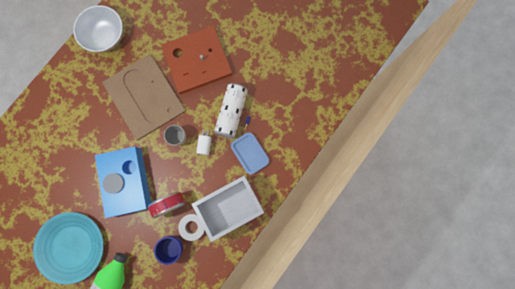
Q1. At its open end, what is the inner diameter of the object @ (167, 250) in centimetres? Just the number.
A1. 5.6

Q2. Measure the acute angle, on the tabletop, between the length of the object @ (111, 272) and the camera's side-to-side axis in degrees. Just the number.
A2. 66

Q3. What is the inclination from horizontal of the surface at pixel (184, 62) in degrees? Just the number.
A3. 0

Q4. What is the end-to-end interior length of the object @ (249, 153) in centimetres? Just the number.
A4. 8.4

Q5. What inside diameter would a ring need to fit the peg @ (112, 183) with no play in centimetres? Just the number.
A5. 5.0

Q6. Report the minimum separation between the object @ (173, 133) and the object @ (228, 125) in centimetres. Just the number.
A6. 7.2

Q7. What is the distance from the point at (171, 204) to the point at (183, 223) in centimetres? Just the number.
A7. 8.0

